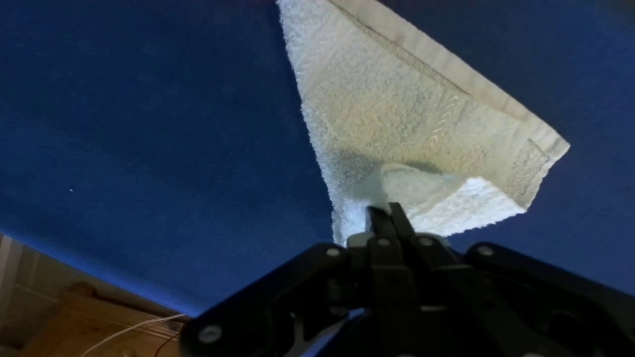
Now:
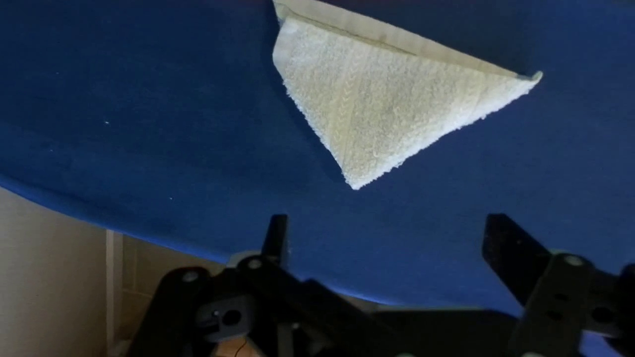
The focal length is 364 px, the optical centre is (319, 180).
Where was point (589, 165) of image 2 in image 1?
[598, 246]
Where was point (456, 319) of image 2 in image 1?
on the gripper
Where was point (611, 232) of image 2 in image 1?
hidden
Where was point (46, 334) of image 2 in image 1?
out of view
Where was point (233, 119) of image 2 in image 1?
[182, 100]
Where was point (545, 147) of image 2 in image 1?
[556, 216]
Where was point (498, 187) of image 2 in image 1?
hidden
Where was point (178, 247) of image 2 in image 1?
[66, 258]
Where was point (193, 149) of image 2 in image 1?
[116, 129]
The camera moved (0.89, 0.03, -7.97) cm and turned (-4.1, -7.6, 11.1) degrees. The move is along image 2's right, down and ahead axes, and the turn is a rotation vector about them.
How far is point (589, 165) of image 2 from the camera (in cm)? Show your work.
In image 1: (598, 246)
Lens distortion: small
With the camera's turn undone = (598, 246) rotated by (4.1, 7.6, -11.1) degrees = (688, 160)
Parallax in x = 688 - 589 = 99 px
Pixels from centre = 688 - 319 = 369 px
Depth = (focal length * move right - pixels from centre * move ahead) / parallax = (364 * 0.89 - 369 * (-7.97)) / 99 = (323.96 - (-2940.93)) / 99 = 3264.89 / 99 = 33.0 cm
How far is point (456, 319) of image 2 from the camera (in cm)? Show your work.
In image 1: it moves with the camera, so can't triangulate
Estimated depth ~ 9.3 cm
